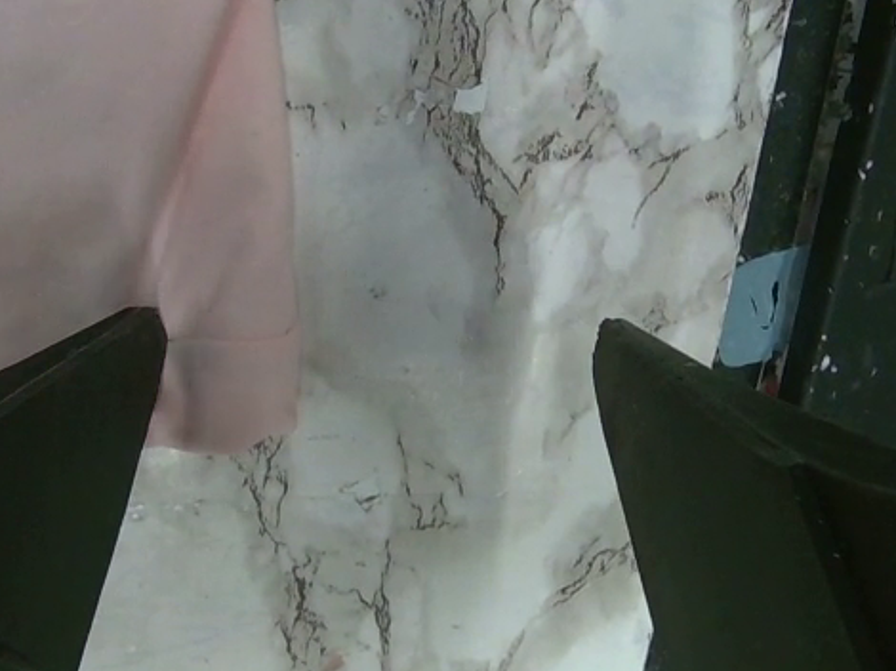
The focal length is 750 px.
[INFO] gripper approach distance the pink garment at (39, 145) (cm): 1.8
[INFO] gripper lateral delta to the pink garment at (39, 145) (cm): 5.8 left
